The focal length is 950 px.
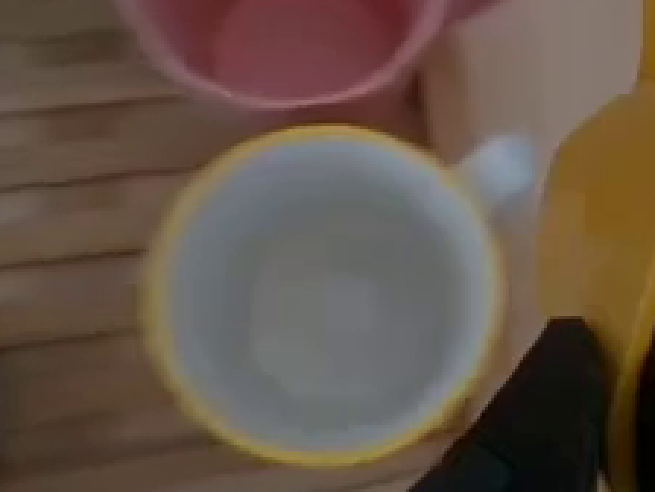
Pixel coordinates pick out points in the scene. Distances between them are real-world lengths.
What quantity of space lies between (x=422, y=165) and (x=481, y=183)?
0.062 ft

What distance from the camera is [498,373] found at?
0.34 metres

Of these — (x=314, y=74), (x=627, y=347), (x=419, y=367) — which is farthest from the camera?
(x=314, y=74)

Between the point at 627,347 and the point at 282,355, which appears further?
the point at 282,355

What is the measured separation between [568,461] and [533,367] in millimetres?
21

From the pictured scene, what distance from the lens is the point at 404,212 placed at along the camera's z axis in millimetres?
249

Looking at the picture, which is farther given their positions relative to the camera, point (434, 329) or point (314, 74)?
point (314, 74)

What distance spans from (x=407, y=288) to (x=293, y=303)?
0.095 feet

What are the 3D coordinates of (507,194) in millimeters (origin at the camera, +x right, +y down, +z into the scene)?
(49, -14, 256)

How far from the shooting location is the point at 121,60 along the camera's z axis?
366 mm

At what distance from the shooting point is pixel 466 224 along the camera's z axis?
0.799ft

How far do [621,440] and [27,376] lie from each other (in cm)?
28.9

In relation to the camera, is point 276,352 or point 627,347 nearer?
point 627,347

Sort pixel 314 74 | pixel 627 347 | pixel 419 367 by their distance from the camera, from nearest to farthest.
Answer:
pixel 627 347, pixel 419 367, pixel 314 74

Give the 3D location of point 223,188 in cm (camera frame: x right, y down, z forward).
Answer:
(-2.4, -1.5, 24.9)

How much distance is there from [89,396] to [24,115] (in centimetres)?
10.2

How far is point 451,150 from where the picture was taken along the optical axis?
34.2 centimetres

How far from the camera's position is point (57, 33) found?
36.9cm

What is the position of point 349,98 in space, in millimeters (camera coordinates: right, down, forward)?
(7, -39, 256)

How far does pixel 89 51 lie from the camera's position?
1.207ft

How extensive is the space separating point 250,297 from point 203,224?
22 mm

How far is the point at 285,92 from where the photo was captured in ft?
1.14

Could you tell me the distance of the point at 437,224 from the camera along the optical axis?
24.7 centimetres
